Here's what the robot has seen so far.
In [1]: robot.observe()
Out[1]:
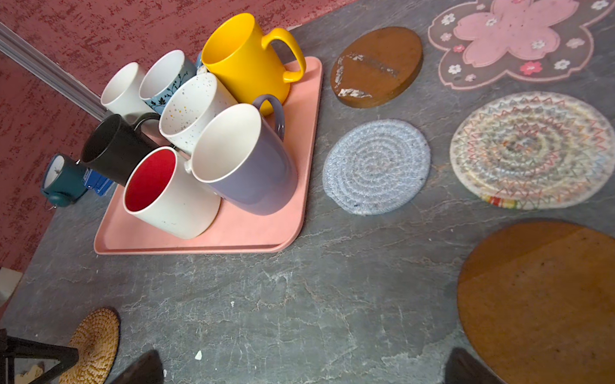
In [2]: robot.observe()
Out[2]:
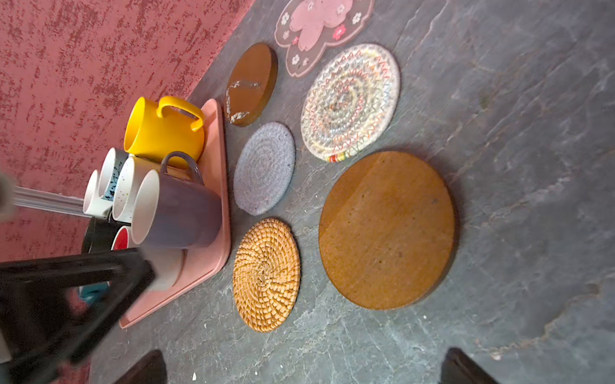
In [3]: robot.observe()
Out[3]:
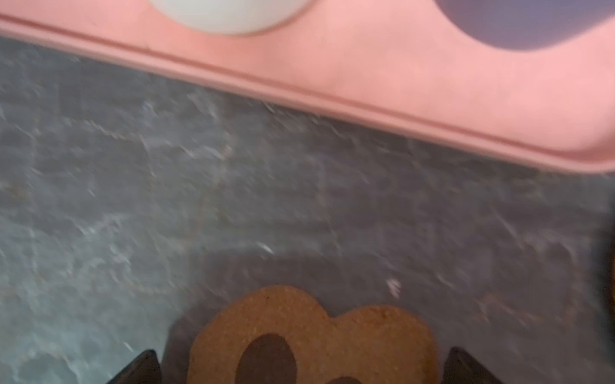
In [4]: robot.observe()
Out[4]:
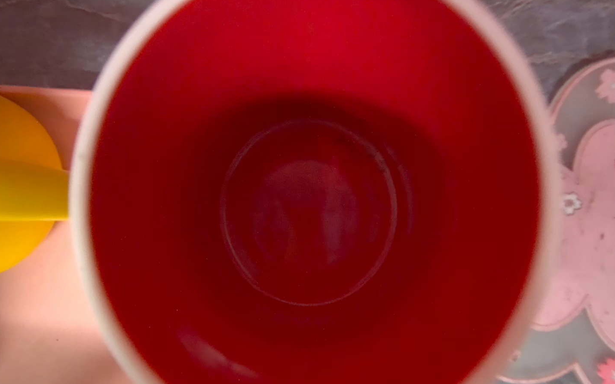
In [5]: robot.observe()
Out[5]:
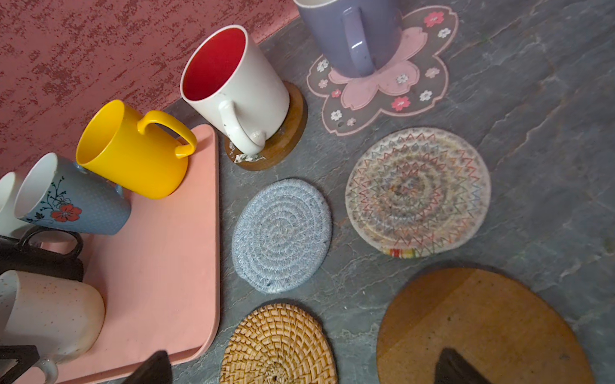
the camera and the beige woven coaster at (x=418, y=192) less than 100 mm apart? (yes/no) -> no
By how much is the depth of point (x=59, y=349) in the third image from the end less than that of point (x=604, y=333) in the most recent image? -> 62 mm
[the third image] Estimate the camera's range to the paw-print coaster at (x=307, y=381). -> about 96 mm
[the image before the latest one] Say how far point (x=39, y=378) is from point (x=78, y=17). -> about 170 mm
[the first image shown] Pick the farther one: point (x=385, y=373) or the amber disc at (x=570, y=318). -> point (x=385, y=373)
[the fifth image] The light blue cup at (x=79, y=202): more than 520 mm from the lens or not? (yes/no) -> no
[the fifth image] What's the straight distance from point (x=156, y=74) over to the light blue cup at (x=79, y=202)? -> about 231 mm
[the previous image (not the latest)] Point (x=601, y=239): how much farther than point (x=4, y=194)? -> about 67 mm
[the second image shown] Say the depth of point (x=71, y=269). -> about 157 mm
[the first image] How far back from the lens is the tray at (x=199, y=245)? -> about 361 mm
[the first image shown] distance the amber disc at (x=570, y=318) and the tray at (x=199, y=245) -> about 349 mm
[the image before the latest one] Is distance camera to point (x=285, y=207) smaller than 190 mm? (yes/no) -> yes
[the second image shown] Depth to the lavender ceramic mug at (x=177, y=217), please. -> about 337 mm
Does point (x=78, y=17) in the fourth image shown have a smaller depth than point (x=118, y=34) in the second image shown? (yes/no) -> yes
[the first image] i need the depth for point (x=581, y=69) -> about 257 mm
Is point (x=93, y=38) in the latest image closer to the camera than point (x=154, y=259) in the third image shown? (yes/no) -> no
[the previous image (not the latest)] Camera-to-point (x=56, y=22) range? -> about 151 mm
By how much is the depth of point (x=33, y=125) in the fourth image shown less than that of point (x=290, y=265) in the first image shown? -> 171 mm
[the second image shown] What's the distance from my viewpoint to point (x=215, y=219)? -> about 376 mm
